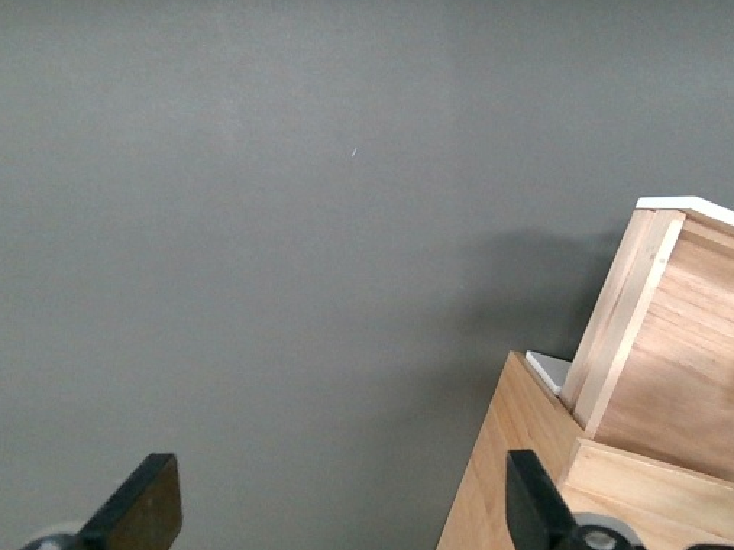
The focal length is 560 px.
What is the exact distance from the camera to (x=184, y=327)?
58.1 cm

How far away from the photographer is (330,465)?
0.60 meters

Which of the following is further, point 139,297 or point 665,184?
point 139,297

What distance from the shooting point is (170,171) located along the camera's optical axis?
1.809ft

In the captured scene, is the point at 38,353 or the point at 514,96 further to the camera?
the point at 38,353

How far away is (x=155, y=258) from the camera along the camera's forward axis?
1.863 feet

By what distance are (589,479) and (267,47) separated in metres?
0.46

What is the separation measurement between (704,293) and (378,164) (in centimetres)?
30.8

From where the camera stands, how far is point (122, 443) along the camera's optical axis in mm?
608

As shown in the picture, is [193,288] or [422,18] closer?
[422,18]

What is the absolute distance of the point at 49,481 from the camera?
619 millimetres

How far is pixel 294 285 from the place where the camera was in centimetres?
56.9

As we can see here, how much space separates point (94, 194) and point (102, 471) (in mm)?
300

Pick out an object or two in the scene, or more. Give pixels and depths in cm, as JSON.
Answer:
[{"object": "drawer", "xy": [679, 343], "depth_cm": 46.4}]

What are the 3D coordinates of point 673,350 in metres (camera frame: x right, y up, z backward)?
(0.260, -0.064, -0.465)

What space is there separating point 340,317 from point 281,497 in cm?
21.5

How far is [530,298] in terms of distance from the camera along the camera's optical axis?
0.56 m

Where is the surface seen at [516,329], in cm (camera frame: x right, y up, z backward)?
(15.3, -5.6, -57.0)
